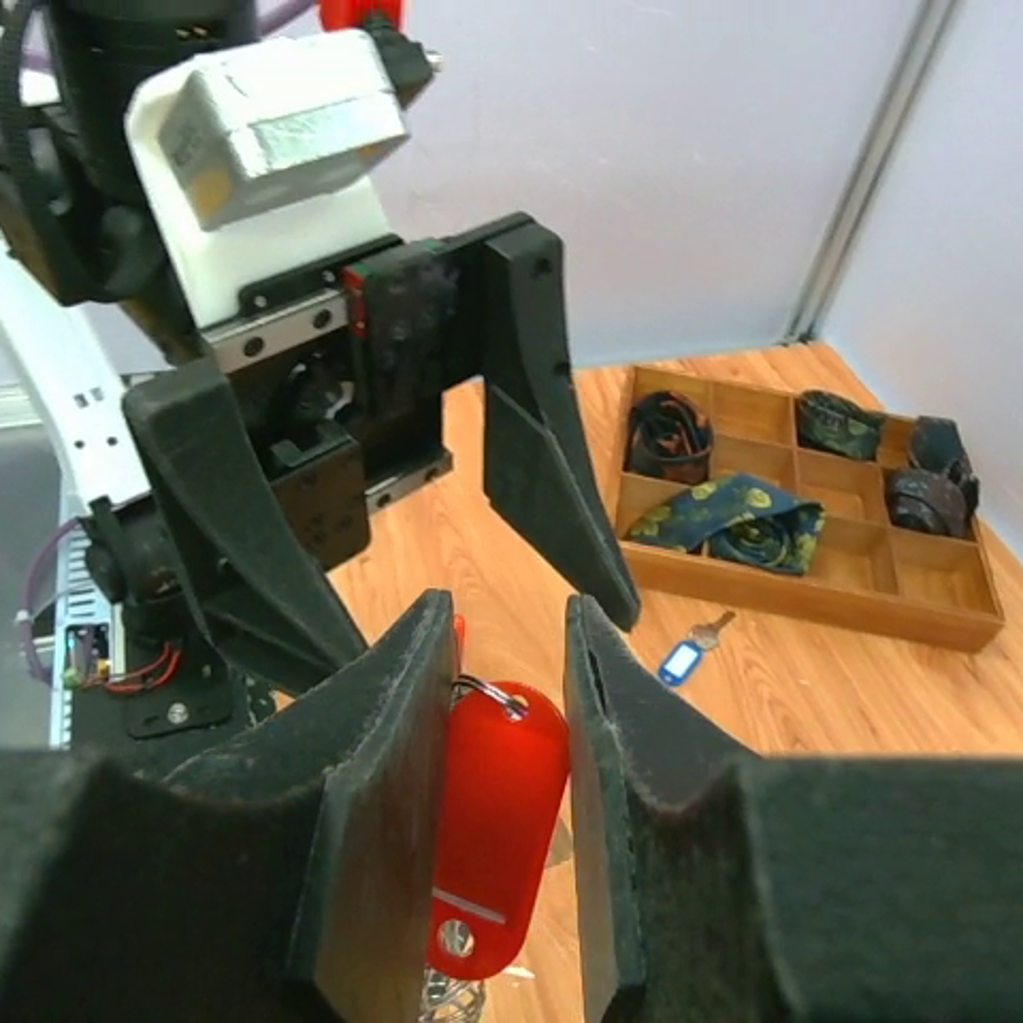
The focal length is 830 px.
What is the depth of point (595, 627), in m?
0.124
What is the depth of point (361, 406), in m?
0.241
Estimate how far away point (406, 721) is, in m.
0.093
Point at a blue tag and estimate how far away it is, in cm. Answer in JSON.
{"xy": [687, 655], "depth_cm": 68.3}
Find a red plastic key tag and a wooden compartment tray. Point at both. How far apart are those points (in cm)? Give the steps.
Red plastic key tag: at (506, 772), depth ≈ 13.2 cm
Wooden compartment tray: at (885, 580), depth ≈ 74.4 cm
Offset in the image plane ≈ 31.3 cm
Depth offset = 74.4 - 13.2 = 61.2 cm
Distance = sqrt(offset in the image plane^2 + depth offset^2) = sqrt(31.3^2 + 61.2^2) = 68.7 cm
